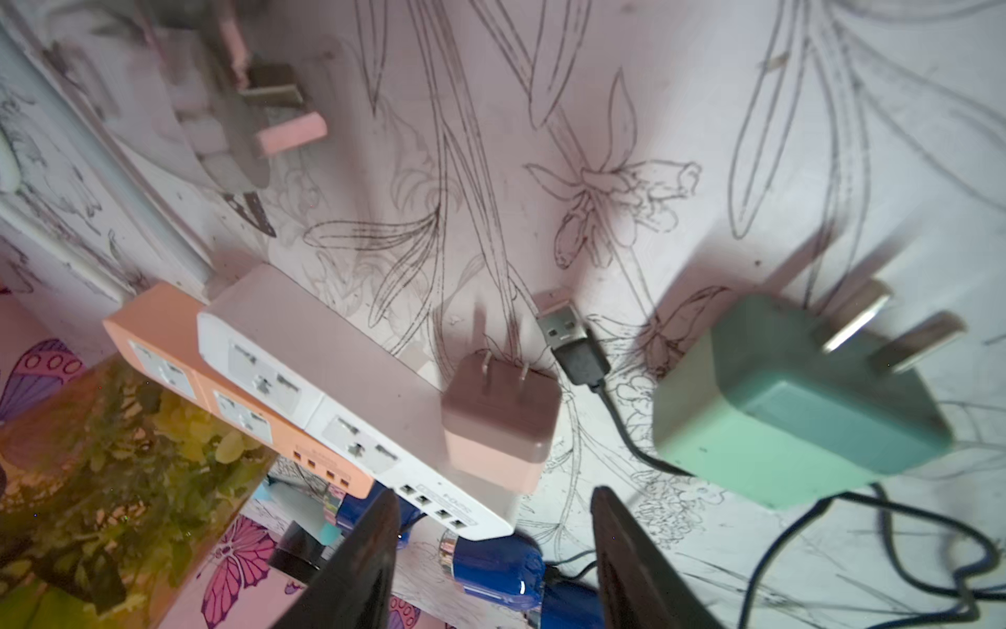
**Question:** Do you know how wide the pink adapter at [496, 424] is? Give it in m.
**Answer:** About 0.041 meters

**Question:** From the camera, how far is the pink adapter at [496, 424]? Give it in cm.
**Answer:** About 12.3 centimeters

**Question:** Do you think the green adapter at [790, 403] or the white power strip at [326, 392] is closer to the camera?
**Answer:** The green adapter

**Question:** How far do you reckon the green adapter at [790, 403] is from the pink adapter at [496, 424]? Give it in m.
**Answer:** About 0.080 meters

